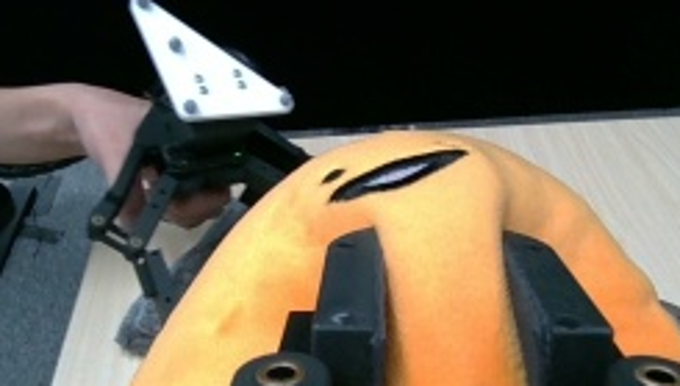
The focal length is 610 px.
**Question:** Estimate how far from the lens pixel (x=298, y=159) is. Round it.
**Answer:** 38 cm

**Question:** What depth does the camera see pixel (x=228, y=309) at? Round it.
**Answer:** 10 cm

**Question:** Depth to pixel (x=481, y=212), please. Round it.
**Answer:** 11 cm

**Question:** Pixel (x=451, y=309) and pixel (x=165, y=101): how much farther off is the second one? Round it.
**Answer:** 26 cm

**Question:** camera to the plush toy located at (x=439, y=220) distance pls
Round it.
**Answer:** 10 cm

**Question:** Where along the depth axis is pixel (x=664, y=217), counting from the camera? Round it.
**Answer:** 49 cm

